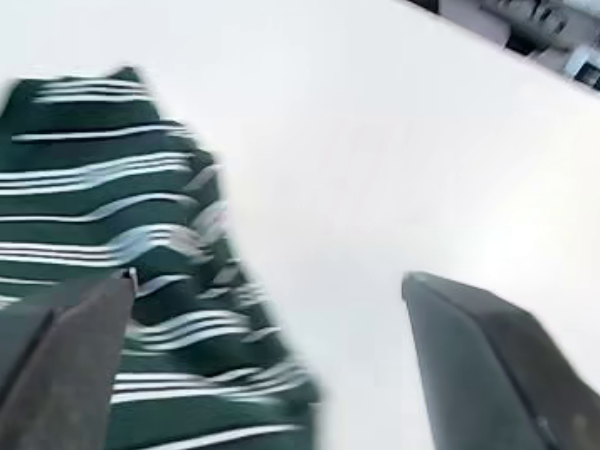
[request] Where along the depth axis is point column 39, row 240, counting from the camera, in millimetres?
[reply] about 184 millimetres
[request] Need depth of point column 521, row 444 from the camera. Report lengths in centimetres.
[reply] about 6.3 centimetres
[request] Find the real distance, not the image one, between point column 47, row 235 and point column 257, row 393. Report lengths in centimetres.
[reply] about 10.0 centimetres
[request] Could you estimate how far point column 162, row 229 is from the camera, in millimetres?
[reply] about 196 millimetres
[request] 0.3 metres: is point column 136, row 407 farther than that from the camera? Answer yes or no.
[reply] no
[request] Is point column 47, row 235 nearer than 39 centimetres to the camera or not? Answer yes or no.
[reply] yes
